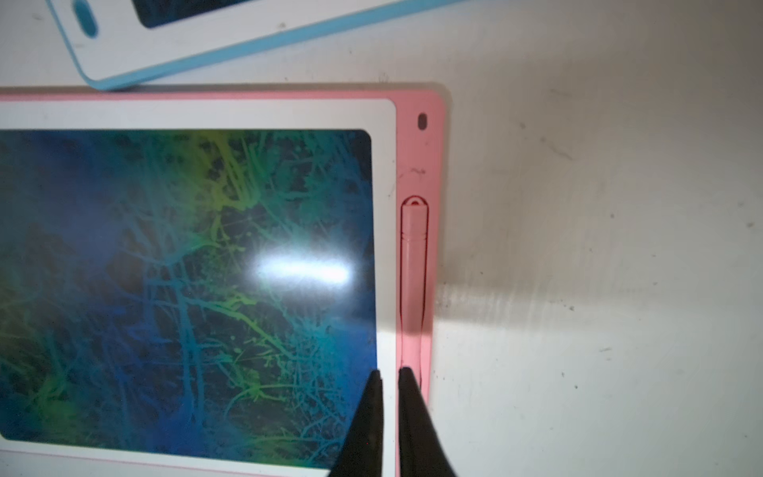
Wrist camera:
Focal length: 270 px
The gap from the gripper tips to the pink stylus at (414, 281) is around 3.8cm.
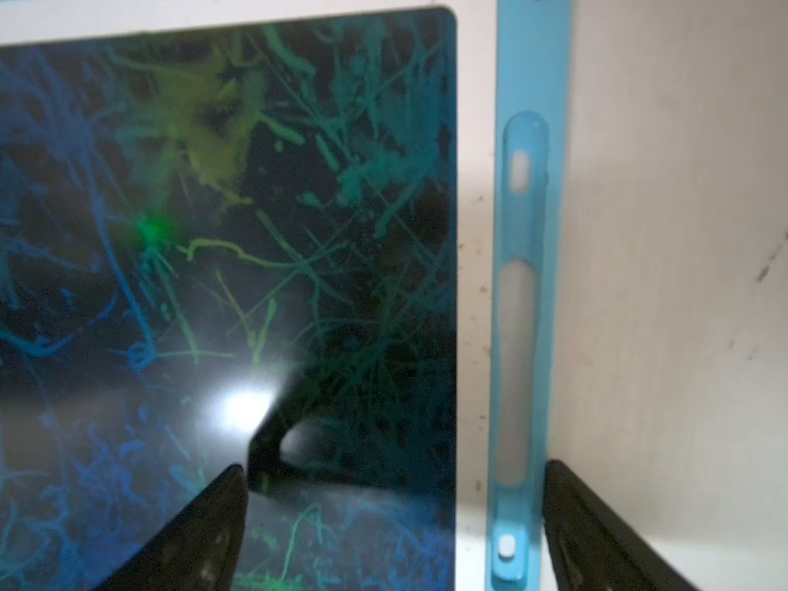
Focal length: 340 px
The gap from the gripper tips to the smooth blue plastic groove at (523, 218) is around 7.7cm.
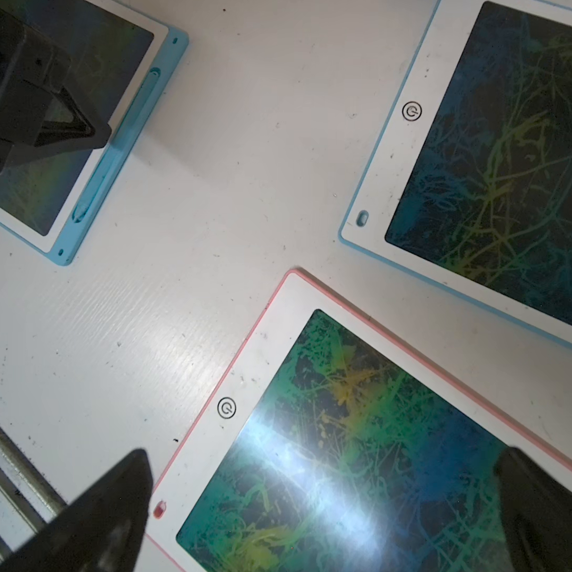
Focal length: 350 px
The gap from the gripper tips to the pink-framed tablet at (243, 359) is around 14.4cm.
